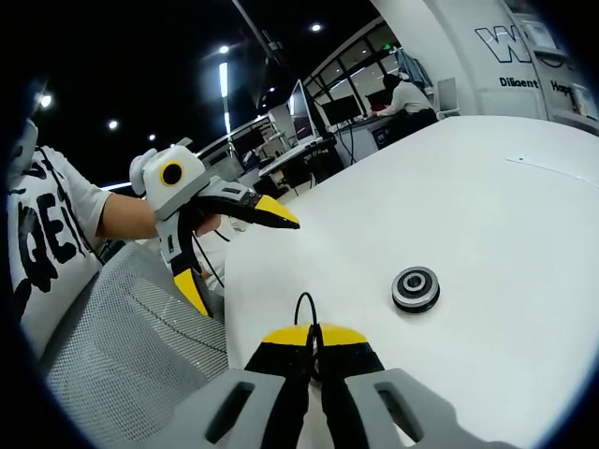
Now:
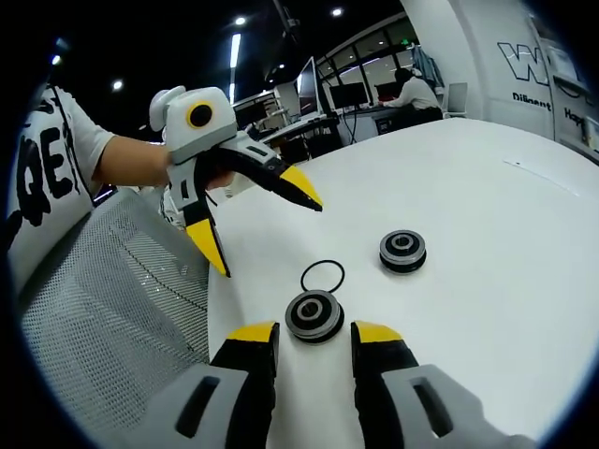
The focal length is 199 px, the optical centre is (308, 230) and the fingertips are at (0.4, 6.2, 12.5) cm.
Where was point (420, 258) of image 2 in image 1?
[434, 296]
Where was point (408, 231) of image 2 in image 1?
[419, 268]
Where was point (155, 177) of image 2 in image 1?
[151, 231]
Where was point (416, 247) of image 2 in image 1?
[429, 285]
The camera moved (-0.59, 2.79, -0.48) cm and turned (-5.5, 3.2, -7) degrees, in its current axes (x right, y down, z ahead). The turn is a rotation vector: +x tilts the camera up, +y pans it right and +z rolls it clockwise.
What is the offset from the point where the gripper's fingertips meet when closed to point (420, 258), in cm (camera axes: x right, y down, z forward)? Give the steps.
Same point in image 1: (434, 296)
Lens distortion: too large to triangulate
Depth ~ 14.5 cm
Right of the camera ~ 9.3 cm
Down from the camera ~ 2.3 cm
Offset = (right, down, depth) - fingertips = (9.3, 2.3, 14.5) - (0.4, 6.2, 12.5) = (8.9, -3.9, 2.0) cm
Between the fingers? no
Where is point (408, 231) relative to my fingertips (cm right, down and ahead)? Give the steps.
Same point in image 1: (419, 268)
Lens distortion: too large to triangulate
Depth ~ 16.7 cm
Right of the camera ~ 9.2 cm
Down from the camera ~ 0.0 cm
Offset = (right, down, depth) - fingertips = (9.2, 0.0, 16.7) - (0.4, 6.2, 12.5) = (8.8, -6.2, 4.2) cm
Between the fingers? no
